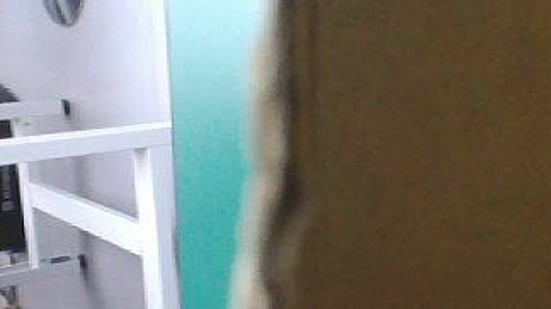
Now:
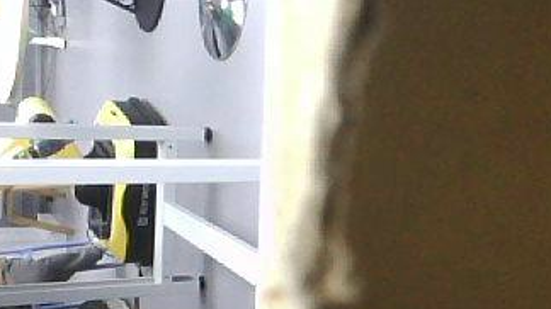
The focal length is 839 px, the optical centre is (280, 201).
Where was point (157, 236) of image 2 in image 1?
[26, 219]
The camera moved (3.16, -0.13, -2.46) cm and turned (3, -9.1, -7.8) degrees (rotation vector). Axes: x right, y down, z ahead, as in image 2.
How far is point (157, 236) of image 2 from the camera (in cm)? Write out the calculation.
Match in image 1: (26, 219)
Lens distortion: small
With the camera's turn undone = (26, 219) rotated by (-3, 9.1, 7.8) degrees = (162, 237)
Disparity in x = 162 - 157 = 5 px, too small to triangulate
Estimated depth ~ 394.5 cm
